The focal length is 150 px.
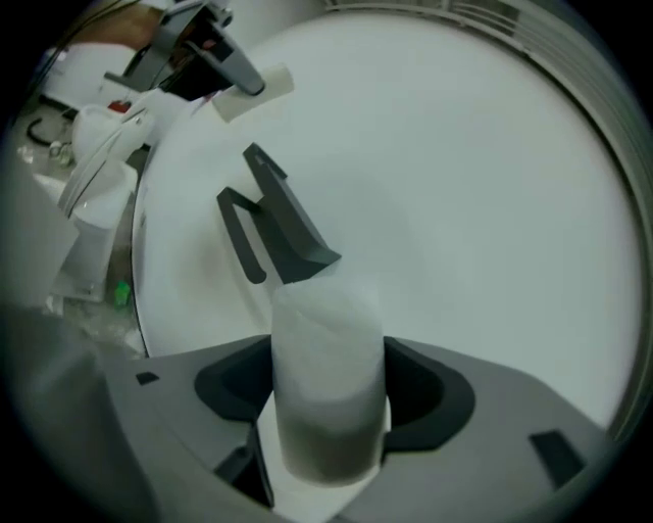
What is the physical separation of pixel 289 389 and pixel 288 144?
1.140ft

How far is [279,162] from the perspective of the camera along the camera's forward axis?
250 millimetres

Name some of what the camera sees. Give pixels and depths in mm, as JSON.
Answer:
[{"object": "new roll", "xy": [328, 393], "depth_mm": 61}]

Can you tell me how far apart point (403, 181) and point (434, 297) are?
15.4 cm

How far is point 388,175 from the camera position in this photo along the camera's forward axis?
0.188 metres

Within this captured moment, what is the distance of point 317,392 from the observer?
6.1cm

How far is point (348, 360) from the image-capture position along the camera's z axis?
0.066m

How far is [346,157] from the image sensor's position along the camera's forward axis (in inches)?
8.27

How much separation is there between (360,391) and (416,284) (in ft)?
0.473

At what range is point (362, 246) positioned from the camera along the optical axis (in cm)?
19.4

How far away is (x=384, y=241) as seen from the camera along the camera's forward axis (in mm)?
185

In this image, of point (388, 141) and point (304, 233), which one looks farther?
point (388, 141)

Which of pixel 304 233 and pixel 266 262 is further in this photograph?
pixel 266 262

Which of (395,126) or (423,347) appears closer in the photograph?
(423,347)

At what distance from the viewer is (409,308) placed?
0.552 feet

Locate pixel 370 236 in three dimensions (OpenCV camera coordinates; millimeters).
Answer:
(54, -31, 191)

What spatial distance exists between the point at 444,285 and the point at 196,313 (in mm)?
481

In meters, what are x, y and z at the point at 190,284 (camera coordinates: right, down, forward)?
(-0.340, 0.058, 0.303)
